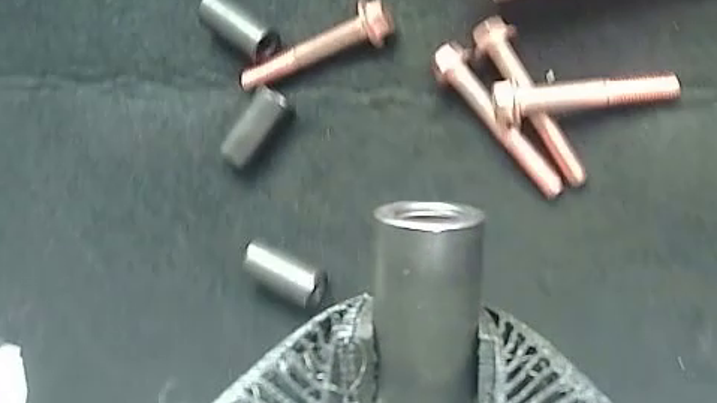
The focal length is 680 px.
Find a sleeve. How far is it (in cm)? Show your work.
Pixel: (428, 268)
Edge pixels: (373, 313), (479, 315)
Size in pixels = √((479 − 373)² + (315 − 313)²) = 106 px
Actual size ≈ 1.9 cm
Distance from the camera = focal length × actual size / size in pixels = 680 × 1.9 / 106 = 12.2 cm
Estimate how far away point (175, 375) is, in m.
0.332
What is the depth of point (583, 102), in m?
0.279
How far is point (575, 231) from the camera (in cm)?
29.1
